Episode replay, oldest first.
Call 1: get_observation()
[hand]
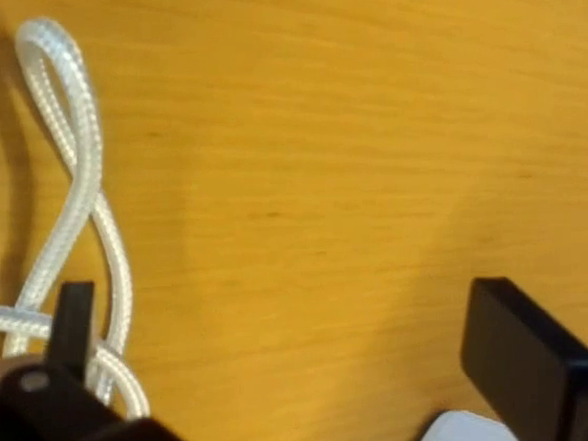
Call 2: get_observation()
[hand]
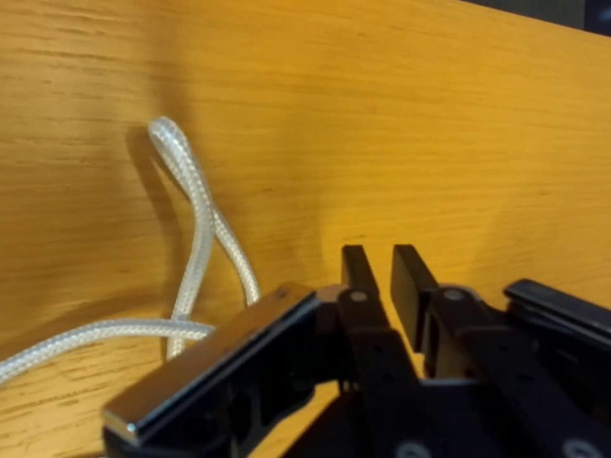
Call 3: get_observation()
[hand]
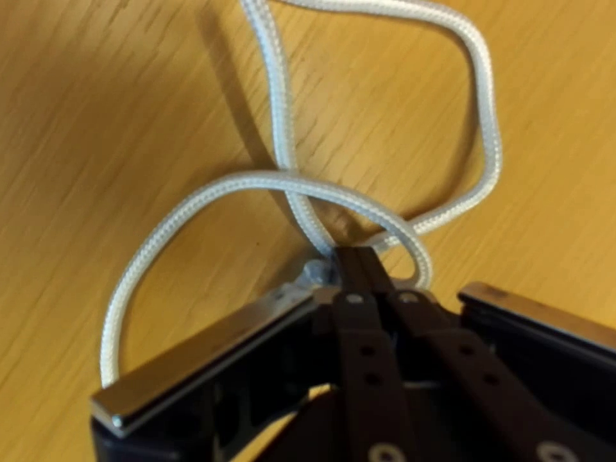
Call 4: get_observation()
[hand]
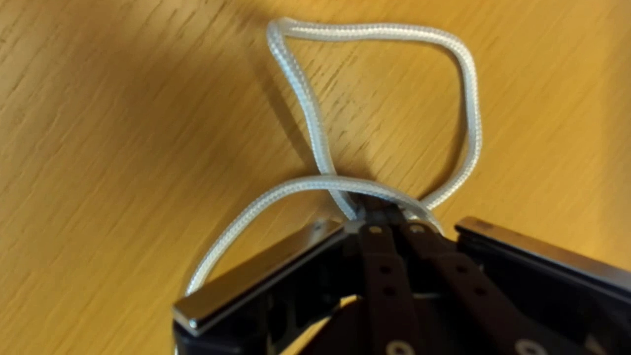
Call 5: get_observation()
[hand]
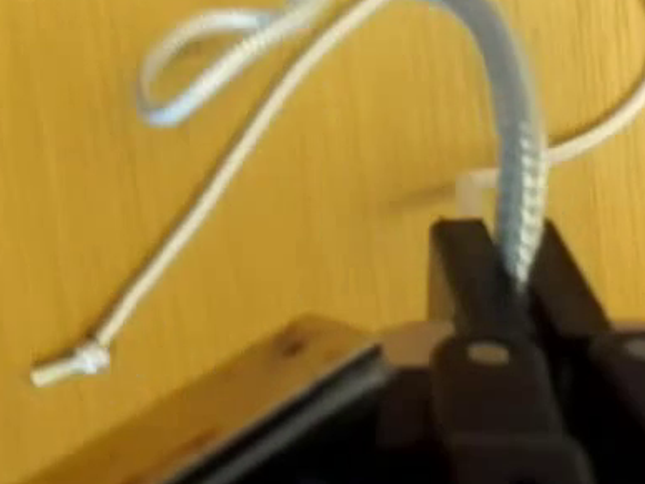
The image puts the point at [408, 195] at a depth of 0.44 m.
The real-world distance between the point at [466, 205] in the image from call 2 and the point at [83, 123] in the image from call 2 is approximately 0.19 m.
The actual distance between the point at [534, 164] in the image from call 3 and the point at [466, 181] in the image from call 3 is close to 0.03 m.
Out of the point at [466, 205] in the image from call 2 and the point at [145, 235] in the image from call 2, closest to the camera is the point at [145, 235] in the image from call 2.
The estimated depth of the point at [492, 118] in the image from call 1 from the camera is 0.32 m.
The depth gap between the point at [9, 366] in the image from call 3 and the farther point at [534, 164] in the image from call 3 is 0.04 m.
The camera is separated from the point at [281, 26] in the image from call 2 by 0.19 m.
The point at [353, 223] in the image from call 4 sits 0.14 m from the camera.
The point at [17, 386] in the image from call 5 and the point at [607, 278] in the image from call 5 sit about 0.22 m from each other.
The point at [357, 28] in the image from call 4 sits 0.15 m from the camera.
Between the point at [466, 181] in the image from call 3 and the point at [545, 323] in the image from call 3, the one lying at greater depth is the point at [466, 181] in the image from call 3.
